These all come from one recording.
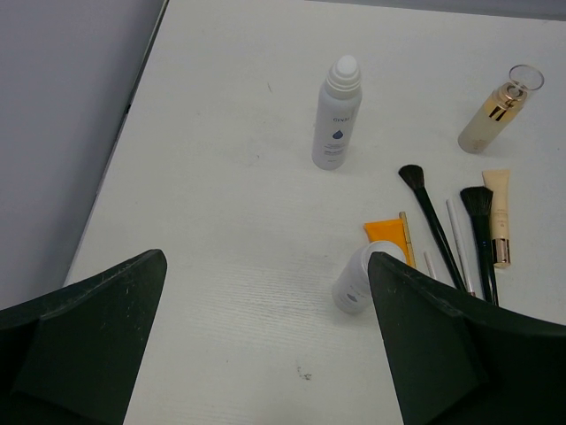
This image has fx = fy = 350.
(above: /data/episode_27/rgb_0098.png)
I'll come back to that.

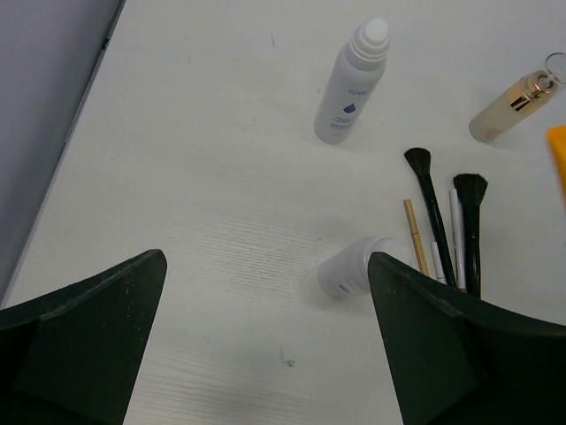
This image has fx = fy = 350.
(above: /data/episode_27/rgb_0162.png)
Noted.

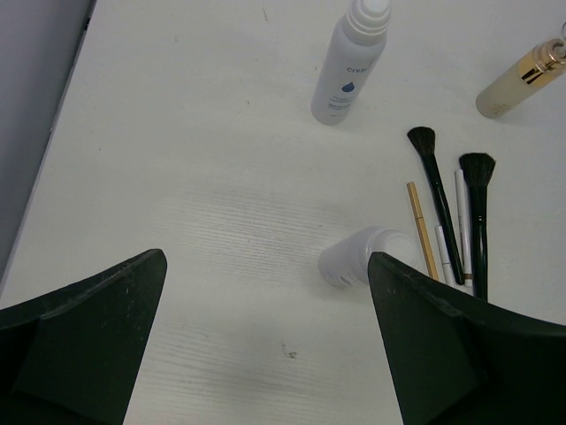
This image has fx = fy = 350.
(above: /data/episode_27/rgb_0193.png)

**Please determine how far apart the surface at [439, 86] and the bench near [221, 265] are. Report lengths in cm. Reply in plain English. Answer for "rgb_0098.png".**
The estimated distance from the bench near [221, 265] to the surface at [439, 86] is 38.9 cm.

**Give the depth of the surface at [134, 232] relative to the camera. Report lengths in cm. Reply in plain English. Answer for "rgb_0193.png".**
Looking through the camera, the surface at [134, 232] is about 34.1 cm away.

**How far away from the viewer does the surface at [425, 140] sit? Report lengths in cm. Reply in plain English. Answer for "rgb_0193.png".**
In camera coordinates, the surface at [425, 140] has a depth of 37.7 cm.

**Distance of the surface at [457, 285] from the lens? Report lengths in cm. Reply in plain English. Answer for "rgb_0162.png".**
The surface at [457, 285] sits 37.1 cm from the camera.

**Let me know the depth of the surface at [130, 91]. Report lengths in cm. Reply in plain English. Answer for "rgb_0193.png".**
In camera coordinates, the surface at [130, 91] has a depth of 37.2 cm.

